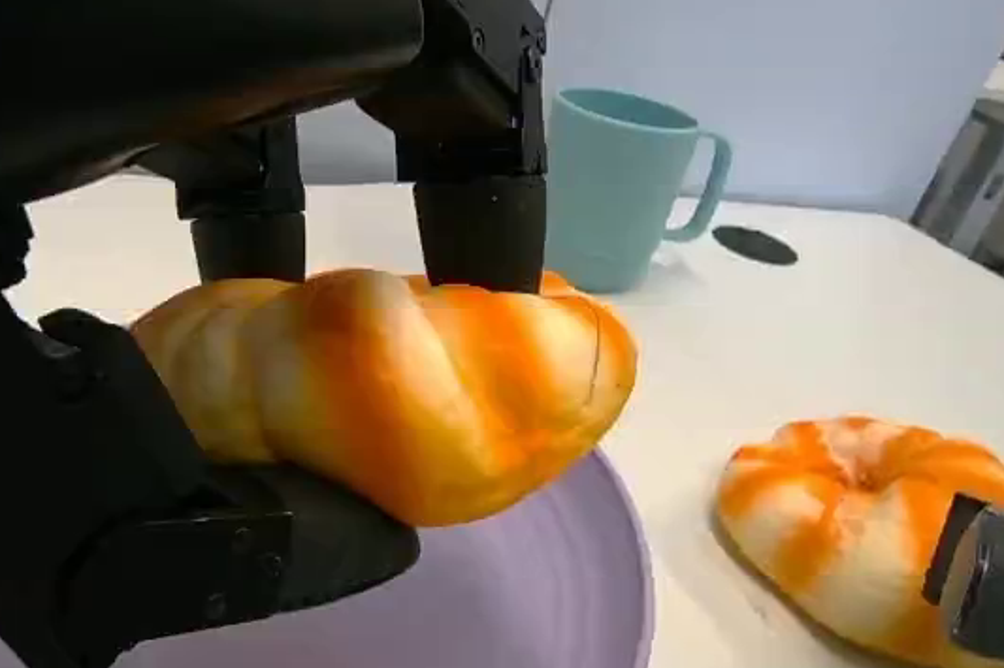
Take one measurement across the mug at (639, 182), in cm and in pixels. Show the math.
Actual size ≈ 9.2 cm
Opposite edges: (637, 284), (641, 97)
Size in the image = √((641 - 637)² + (284 - 97)²) = 187 px
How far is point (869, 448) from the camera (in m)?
0.243
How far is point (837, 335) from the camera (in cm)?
35.9
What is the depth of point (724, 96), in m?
0.485
